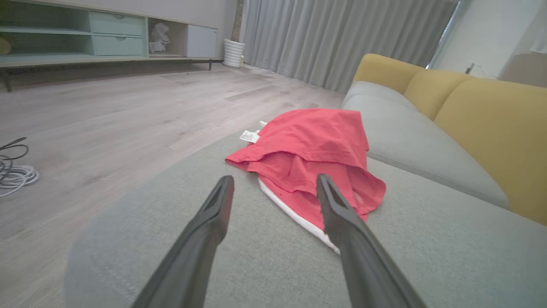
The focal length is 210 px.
the spot at pixel (90, 16) rearward offset from the garment at (316, 146) ... 100 cm.
